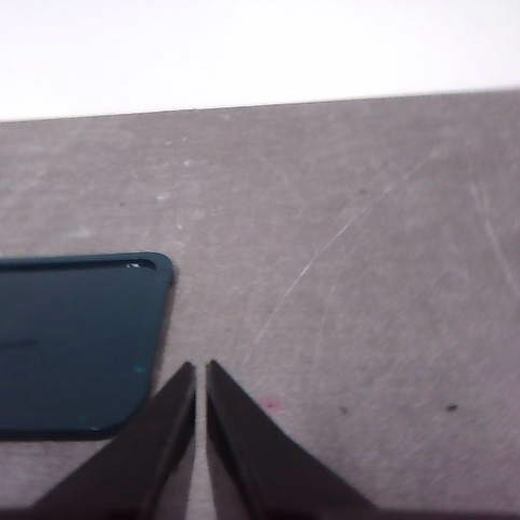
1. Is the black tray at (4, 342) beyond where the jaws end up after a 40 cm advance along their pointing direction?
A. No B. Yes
A.
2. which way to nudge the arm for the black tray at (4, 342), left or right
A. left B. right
A.
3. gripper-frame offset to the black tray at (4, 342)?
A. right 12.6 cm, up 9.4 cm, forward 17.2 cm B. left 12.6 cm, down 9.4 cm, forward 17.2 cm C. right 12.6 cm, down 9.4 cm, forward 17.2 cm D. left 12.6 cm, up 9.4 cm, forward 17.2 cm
B.
